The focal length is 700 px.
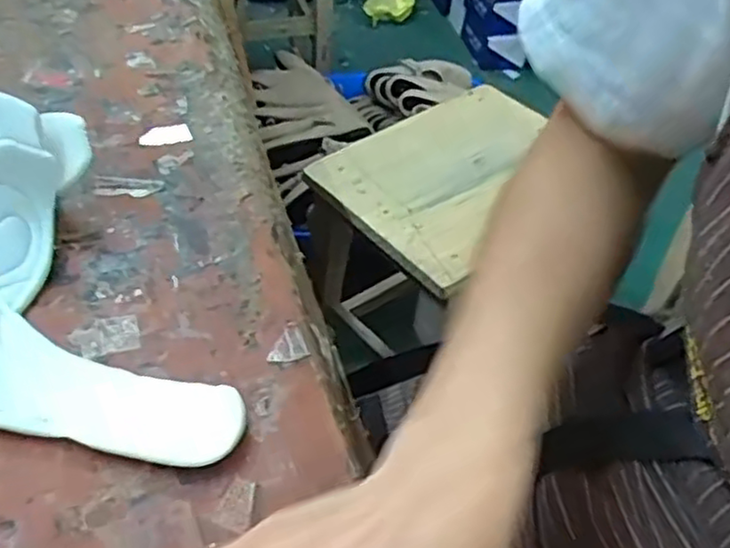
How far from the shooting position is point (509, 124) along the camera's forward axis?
90.7cm

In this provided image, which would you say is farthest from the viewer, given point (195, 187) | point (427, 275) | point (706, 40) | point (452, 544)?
point (427, 275)

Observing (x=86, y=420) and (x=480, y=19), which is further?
(x=480, y=19)

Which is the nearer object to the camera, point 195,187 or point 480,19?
point 195,187

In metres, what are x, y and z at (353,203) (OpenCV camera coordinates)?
(-0.014, -0.081, 0.811)

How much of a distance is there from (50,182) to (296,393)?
210 mm

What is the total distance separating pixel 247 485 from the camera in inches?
13.72

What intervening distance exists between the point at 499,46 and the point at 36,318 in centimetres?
172.4

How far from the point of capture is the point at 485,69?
189.6cm

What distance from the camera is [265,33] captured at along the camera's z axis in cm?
158.4

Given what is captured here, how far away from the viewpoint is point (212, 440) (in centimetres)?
35.0

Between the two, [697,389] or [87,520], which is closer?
[697,389]

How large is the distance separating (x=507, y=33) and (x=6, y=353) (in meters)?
1.776

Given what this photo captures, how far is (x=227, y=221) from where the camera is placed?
1.558ft

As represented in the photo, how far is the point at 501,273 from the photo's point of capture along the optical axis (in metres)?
0.314

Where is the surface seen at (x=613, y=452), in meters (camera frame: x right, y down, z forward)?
(0.120, 0.087, 0.353)

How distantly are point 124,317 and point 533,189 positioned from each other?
245 millimetres

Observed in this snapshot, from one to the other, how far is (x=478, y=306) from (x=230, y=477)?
15.3cm

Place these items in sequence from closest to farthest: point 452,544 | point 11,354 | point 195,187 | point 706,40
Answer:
point 452,544, point 706,40, point 11,354, point 195,187

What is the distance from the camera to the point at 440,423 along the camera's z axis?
0.277m

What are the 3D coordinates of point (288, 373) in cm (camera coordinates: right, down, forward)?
(-4.3, 5.6, 39.4)

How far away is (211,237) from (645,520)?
30.1 centimetres

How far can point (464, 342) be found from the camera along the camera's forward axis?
0.300m
